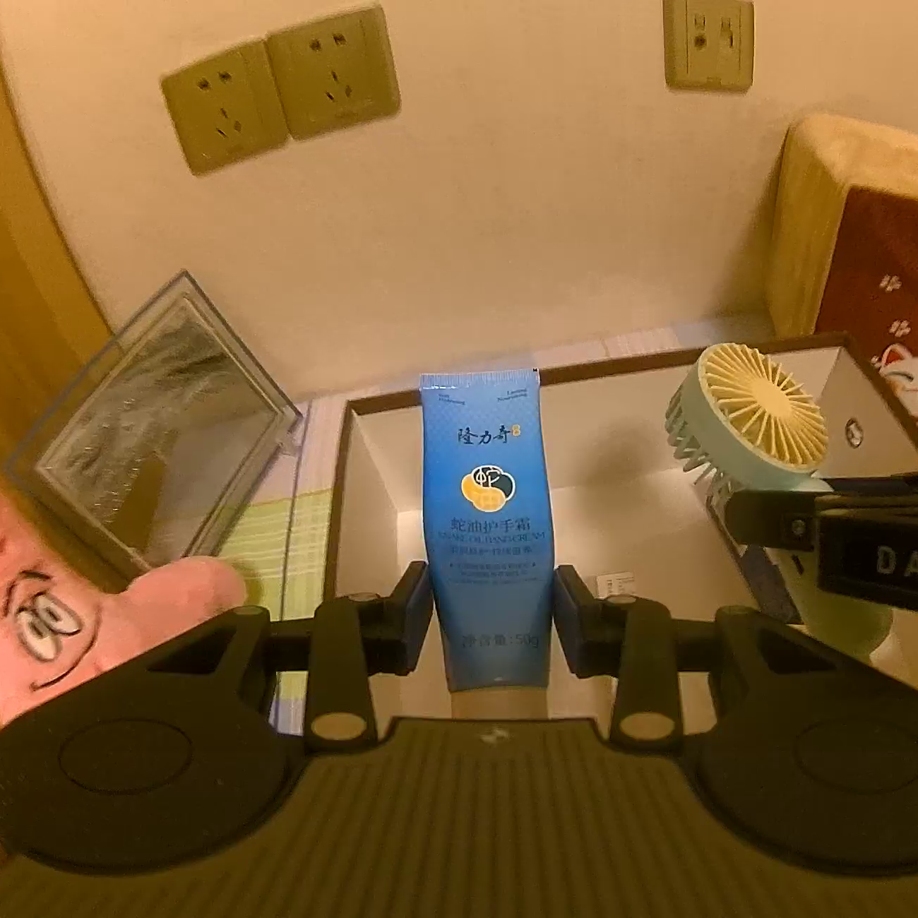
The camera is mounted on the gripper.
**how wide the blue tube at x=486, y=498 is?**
3.7 cm.

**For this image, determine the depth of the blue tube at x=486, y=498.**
15.4 cm.

